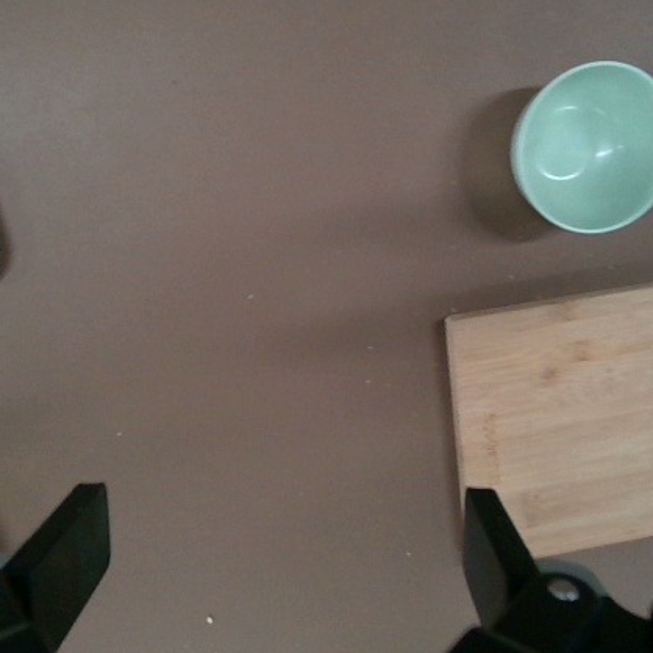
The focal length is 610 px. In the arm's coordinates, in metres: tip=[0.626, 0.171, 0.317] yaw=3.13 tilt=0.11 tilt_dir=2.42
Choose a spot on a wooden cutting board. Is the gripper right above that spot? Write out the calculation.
Wooden cutting board: at (589, 400)
Where the gripper would land: (278, 282)
Error right in the picture ≈ 0.260 m
Error up in the picture ≈ -0.110 m
Picture right, in the arm's axes = (cos(yaw), sin(yaw)) = (cos(3.13), sin(3.13)) = (-1.000, 0.012)
Picture up, in the arm's axes = (-sin(yaw), cos(yaw)) = (-0.012, -1.000)
Move = error right × picture right + error up × picture up = 0.260 × (-1.000, 0.012) + (-0.110) × (-0.012, -1.000) = (-0.259, 0.113) m
Target = tip + move = (0.626, 0.171) + (-0.259, 0.113) = (0.367, 0.284) m
Distance to move = √((-0.259)² + 0.113²) = 0.283 m
Lined up (within 0.02 m)? 0.283 ≥ 0.02, so no
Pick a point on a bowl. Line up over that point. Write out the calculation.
Bowl: at (597, 135)
Where the gripper would land: (278, 282)
Error right in the picture ≈ 0.246 m
Error up in the picture ≈ 0.110 m
Picture right, in the arm's axes = (cos(yaw), sin(yaw)) = (cos(3.13), sin(3.13)) = (-1.000, 0.012)
Picture up, in the arm's axes = (-sin(yaw), cos(yaw)) = (-0.012, -1.000)
Move = error right × picture right + error up × picture up = 0.246 × (-1.000, 0.012) + 0.110 × (-0.012, -1.000) = (-0.247, -0.107) m
Target = tip + move = (0.626, 0.171) + (-0.247, -0.107) = (0.379, 0.064) m
Distance to move = √((-0.247)² + (-0.107)²) = 0.269 m
Lined up before the move (within 0.02 m)? 0.269 ≥ 0.02, so no
